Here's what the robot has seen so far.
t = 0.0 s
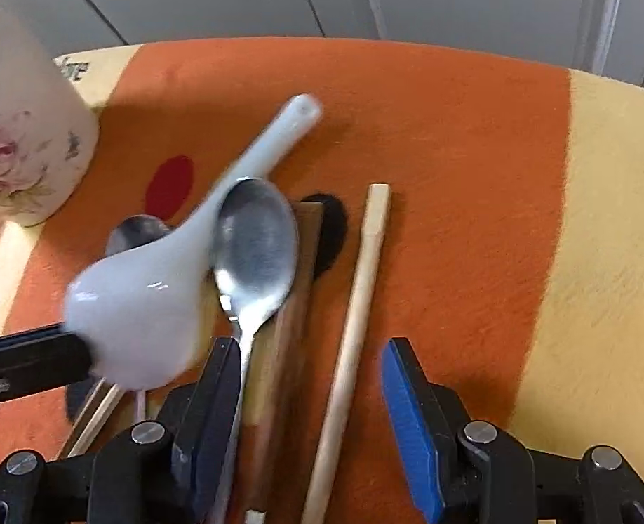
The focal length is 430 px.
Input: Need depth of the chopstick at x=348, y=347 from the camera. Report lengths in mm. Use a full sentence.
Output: Along the camera's viewing axis, the chopstick at x=348, y=347 is 144 millimeters out.
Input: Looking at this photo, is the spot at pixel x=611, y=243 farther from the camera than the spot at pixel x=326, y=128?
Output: nope
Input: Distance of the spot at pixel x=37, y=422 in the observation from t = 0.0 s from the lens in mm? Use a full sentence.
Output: The z-distance from the camera to the spot at pixel x=37, y=422 in the observation from t = 0.0 s is 175 millimeters.
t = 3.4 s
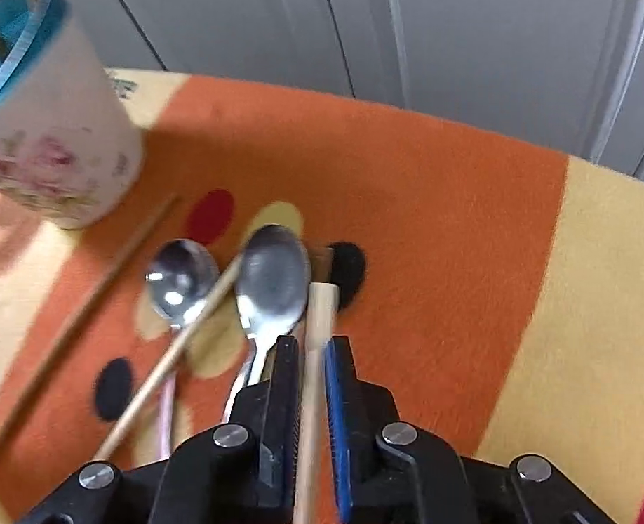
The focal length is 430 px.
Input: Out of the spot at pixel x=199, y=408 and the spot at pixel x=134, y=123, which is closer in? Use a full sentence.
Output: The nearer to the camera, of the spot at pixel x=199, y=408 and the spot at pixel x=134, y=123, is the spot at pixel x=199, y=408.
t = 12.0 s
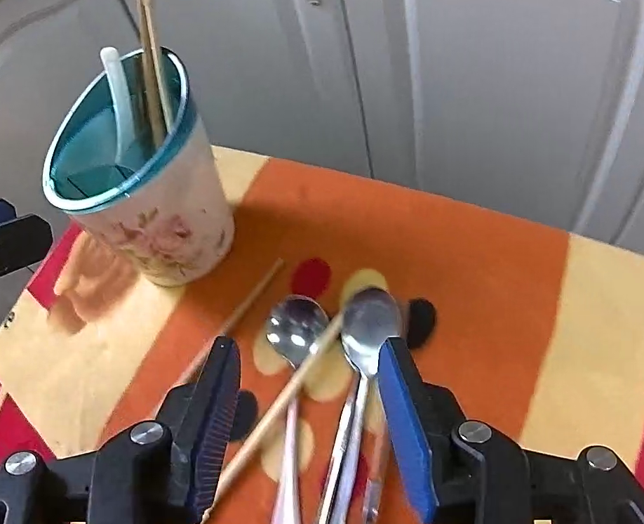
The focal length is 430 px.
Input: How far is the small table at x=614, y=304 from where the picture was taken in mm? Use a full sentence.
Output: The small table at x=614, y=304 is at a depth of 248 millimeters.
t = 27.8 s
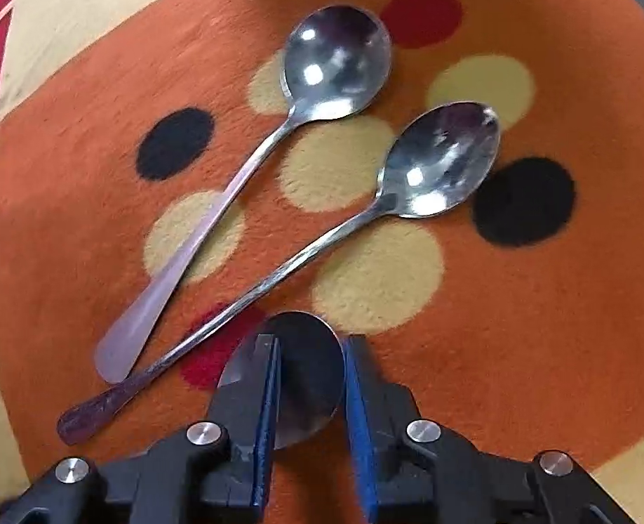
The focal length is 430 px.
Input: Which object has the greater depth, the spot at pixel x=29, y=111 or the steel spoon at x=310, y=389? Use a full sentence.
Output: Between the steel spoon at x=310, y=389 and the spot at pixel x=29, y=111, the one that lies farther from the camera is the spot at pixel x=29, y=111.
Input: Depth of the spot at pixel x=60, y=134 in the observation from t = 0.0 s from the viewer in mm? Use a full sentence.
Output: Relative to the camera, the spot at pixel x=60, y=134 in the observation from t = 0.0 s sits at a depth of 199 millimeters.
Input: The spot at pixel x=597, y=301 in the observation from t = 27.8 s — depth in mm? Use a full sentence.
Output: As far as I can tell, the spot at pixel x=597, y=301 in the observation from t = 27.8 s is 115 millimeters from the camera.
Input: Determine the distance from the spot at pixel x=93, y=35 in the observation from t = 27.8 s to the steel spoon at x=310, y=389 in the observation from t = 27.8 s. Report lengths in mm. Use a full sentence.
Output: A string stretched from the spot at pixel x=93, y=35 in the observation from t = 27.8 s to the steel spoon at x=310, y=389 in the observation from t = 27.8 s would measure 201 millimeters.
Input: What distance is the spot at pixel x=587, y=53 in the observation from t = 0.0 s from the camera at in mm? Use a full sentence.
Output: The camera sees the spot at pixel x=587, y=53 in the observation from t = 0.0 s at a depth of 396 millimeters.
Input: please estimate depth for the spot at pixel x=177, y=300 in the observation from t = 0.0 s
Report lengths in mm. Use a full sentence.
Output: The spot at pixel x=177, y=300 in the observation from t = 0.0 s is at a depth of 143 millimeters.
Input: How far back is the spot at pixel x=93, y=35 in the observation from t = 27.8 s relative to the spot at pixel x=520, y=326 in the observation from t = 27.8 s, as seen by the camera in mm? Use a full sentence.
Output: Along the optical axis, the spot at pixel x=93, y=35 in the observation from t = 27.8 s is offset behind the spot at pixel x=520, y=326 in the observation from t = 27.8 s by 61 millimeters.
